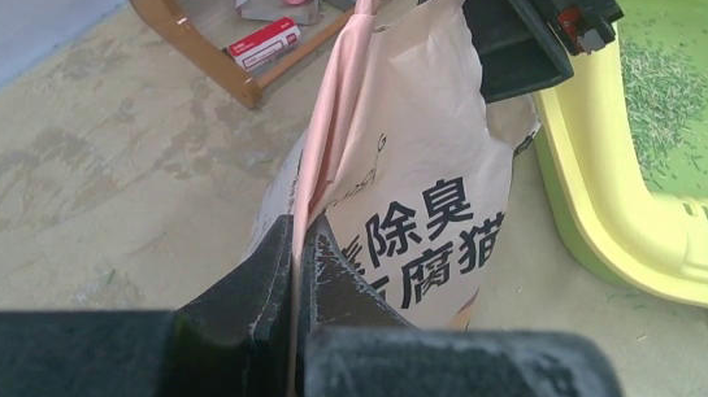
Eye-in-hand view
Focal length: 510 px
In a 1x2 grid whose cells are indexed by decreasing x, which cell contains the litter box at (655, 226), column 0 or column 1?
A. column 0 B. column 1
A.
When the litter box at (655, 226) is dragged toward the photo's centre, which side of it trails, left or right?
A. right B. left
A.
